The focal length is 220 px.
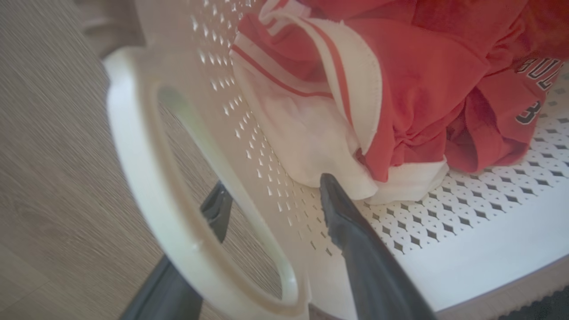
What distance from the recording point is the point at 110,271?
26.8 centimetres

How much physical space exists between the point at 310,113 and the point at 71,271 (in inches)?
14.21

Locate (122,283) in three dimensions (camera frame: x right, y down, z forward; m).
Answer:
(-0.212, 0.175, 0.277)

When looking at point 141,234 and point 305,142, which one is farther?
point 141,234

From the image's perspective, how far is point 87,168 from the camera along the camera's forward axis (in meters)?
0.22

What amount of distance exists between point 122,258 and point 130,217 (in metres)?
0.07

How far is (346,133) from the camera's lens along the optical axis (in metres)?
0.14

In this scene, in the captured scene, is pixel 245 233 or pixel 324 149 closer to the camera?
pixel 324 149

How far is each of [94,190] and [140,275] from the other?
130mm

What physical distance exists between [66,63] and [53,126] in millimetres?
64

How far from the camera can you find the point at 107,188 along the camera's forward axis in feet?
0.75

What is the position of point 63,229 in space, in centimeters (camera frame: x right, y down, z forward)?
(-25.6, 9.1, 24.1)

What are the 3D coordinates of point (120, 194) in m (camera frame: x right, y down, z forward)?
(-0.177, 0.046, 0.231)

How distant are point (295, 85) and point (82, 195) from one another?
0.844ft

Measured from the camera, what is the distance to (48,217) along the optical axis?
9.21 inches

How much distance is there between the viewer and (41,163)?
0.21 meters

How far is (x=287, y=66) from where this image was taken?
14.5 cm

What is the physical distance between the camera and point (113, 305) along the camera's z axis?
290mm

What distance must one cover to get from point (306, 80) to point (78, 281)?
1.246ft

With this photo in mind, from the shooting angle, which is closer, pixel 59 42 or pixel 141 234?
pixel 59 42

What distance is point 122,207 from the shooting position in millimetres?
237
